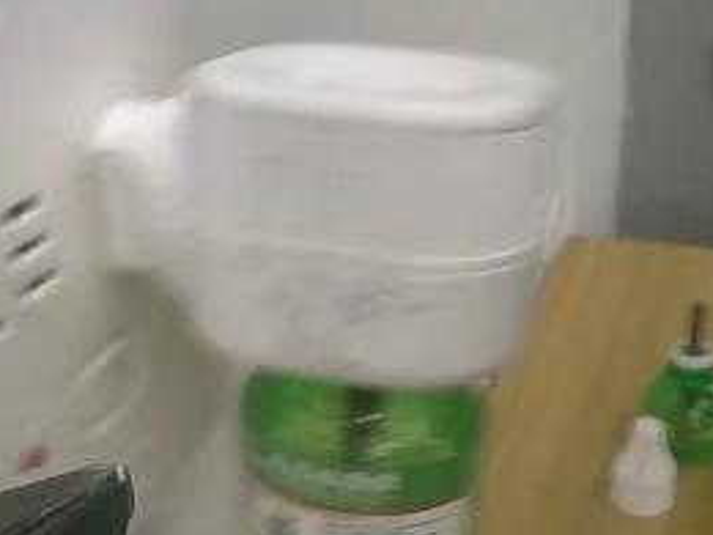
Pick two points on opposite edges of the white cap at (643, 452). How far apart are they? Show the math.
Physical size: about 4.3 cm
Edges: (643, 415), (643, 517)
Apparent size = 517 - 415 = 102 px
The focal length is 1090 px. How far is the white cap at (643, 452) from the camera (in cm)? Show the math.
Distance from the camera = focal length * physical size / apparent size = 1090 * 4.3 / 102 = 46.0 cm
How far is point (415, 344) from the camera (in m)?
0.167
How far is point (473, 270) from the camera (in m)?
0.161
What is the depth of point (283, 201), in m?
0.160
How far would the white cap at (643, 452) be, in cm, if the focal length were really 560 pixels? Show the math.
Distance from the camera = focal length * physical size / apparent size = 560 * 4.3 / 102 = 23.6 cm
